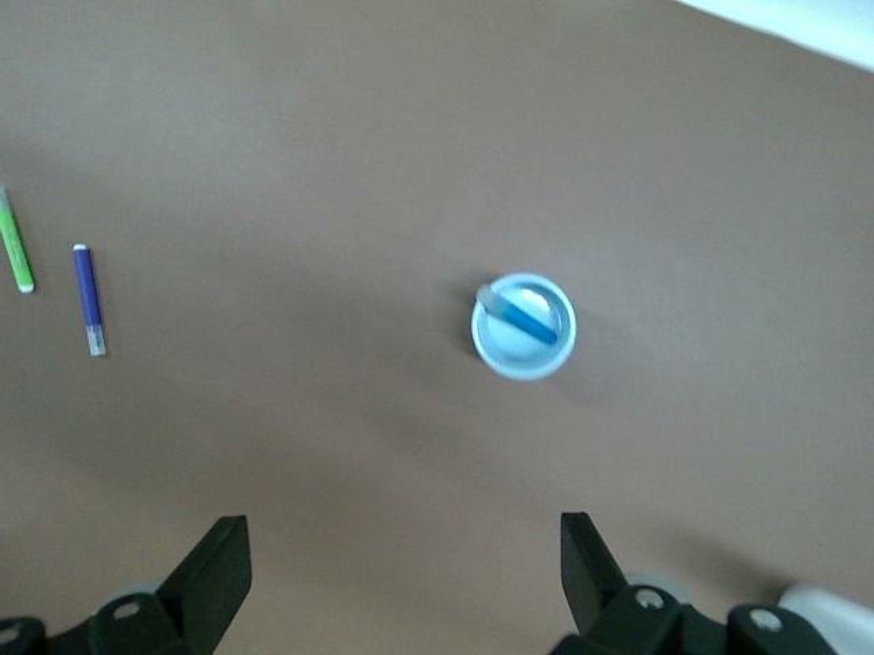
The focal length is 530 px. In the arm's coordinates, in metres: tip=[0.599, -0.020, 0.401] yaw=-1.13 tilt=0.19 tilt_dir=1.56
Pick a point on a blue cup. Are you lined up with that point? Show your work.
Blue cup: at (503, 359)
Going straight down, the gripper lands at: (491, 371)
Gap right in the image: about 0.015 m
Gap up in the image: about 0.018 m
Image right, in the arm's axes = (cos(yaw), sin(yaw)) = (cos(-1.13), sin(-1.13)) = (0.427, -0.904)
Image up, in the arm's axes = (-sin(yaw), cos(yaw)) = (0.904, 0.427)
Move = gap right * image right + gap up * image up = 0.015 * (0.427, -0.904) + 0.018 * (0.904, 0.427) = (0.023, -0.006) m
Goal = tip + move = (0.599, -0.020) + (0.023, -0.006) = (0.622, -0.026) m
Distance to move = sqrt(0.023^2 + (-0.006)^2) = 0.024 m
Lined up (within 0.02 m)? 0.024 >= 0.02, so no
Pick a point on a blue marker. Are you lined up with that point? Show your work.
Blue marker: at (523, 318)
Going straight down, the gripper lands at: (491, 371)
Gap right in the image: about 0.035 m
Gap up in the image: about 0.058 m
Image right, in the arm's axes = (cos(yaw), sin(yaw)) = (cos(-1.13), sin(-1.13)) = (0.427, -0.904)
Image up, in the arm's axes = (-sin(yaw), cos(yaw)) = (0.904, 0.427)
Move = gap right * image right + gap up * image up = 0.035 * (0.427, -0.904) + 0.058 * (0.904, 0.427) = (0.067, -0.007) m
Goal = tip + move = (0.599, -0.020) + (0.067, -0.007) = (0.666, -0.027) m
Distance to move = sqrt(0.067^2 + (-0.007)^2) = 0.067 m
Lined up (within 0.02 m)? 0.067 >= 0.02, so no
